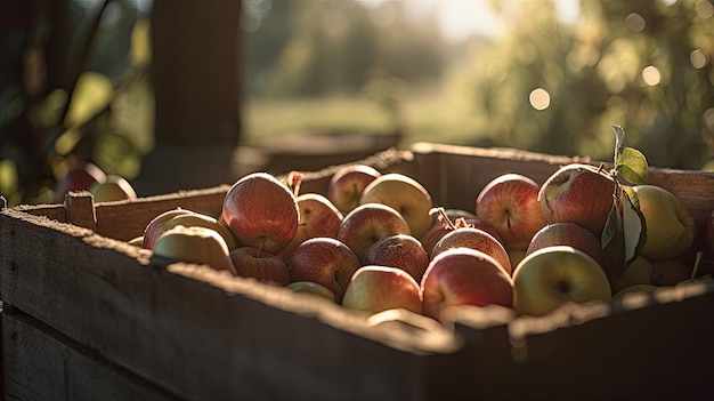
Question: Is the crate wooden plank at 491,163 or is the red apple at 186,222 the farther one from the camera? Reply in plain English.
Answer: Checking the crate wooden plank at 491,163 against the red apple at 186,222, the farther from the camera turns out to be the crate wooden plank.

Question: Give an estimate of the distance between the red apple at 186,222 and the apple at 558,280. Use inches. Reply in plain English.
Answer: The apple at 558,280 lies at a distance from the red apple at 186,222 of about 13.5 in.

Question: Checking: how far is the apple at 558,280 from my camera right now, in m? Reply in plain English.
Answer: Looking through the camera, the apple at 558,280 is about 1.176 m away.

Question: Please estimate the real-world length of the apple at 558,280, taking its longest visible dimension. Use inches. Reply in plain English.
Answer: At full length, the apple at 558,280 measures close to 2.9 in.

